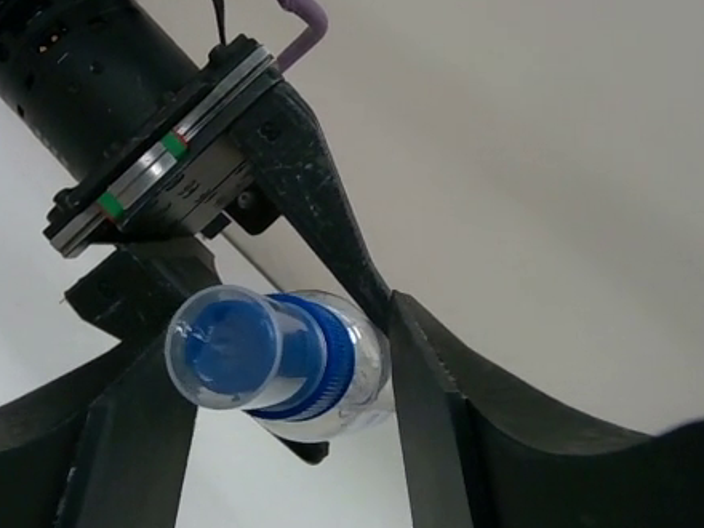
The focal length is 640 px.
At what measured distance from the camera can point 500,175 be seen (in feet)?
1.981

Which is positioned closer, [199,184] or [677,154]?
[199,184]

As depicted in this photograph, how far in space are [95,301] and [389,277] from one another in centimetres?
51.5

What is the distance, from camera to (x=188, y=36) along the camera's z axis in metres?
0.755

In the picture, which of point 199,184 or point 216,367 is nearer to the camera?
point 216,367

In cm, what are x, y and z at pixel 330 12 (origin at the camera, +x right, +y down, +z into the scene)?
(-2.3, -26.9, 66.1)

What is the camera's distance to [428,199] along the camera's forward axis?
25.21 inches

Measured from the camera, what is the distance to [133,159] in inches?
6.60

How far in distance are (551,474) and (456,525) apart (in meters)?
0.039

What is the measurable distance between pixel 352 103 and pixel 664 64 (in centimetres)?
29.3

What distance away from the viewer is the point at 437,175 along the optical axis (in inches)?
24.86

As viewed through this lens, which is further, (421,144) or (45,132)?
(421,144)

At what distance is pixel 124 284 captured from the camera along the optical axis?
169 millimetres

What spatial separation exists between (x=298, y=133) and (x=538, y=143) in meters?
0.458

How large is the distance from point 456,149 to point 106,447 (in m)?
0.571

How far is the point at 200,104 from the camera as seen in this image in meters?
0.167

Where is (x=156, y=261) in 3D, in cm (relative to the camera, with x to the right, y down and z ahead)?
(-5.5, -0.1, 17.5)

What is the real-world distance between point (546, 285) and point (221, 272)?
31.7 cm

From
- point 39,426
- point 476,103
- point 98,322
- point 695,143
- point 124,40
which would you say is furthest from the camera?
point 476,103

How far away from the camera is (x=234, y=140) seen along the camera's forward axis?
6.78 inches

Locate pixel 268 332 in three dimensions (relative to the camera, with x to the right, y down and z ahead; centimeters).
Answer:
(-1.3, 1.0, 9.5)

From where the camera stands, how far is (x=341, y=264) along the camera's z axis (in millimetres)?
176

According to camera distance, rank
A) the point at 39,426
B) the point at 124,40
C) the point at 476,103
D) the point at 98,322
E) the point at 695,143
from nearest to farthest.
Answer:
the point at 39,426, the point at 98,322, the point at 124,40, the point at 695,143, the point at 476,103
